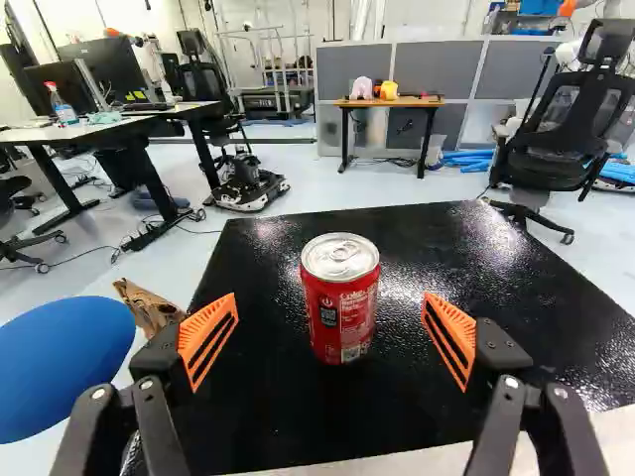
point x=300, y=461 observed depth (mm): 157
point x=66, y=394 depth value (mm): 411
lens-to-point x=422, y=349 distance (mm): 217
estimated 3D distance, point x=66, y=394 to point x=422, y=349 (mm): 615
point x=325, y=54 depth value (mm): 2376
